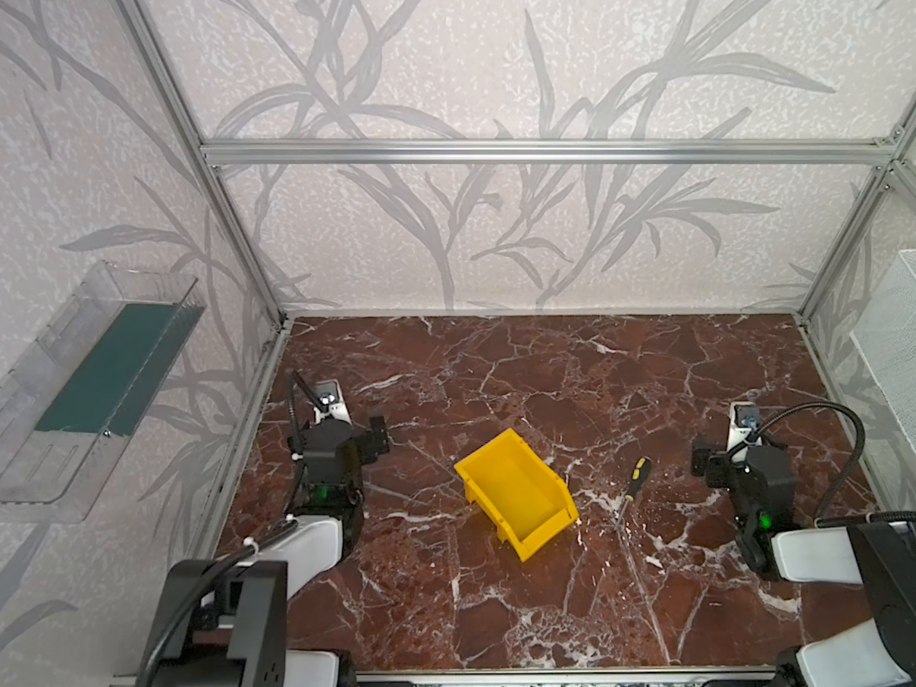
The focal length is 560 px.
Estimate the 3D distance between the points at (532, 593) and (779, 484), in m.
0.399
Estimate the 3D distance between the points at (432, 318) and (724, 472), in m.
0.689
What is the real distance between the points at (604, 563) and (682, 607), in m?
0.129
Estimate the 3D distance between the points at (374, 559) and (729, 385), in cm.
73.8
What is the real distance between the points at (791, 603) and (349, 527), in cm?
66.4
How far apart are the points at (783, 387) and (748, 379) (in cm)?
6.8
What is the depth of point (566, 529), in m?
0.907
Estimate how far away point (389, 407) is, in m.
1.081
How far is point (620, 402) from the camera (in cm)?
108.9
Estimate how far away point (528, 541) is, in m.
0.872
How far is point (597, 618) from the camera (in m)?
0.834
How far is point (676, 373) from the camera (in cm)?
114.1
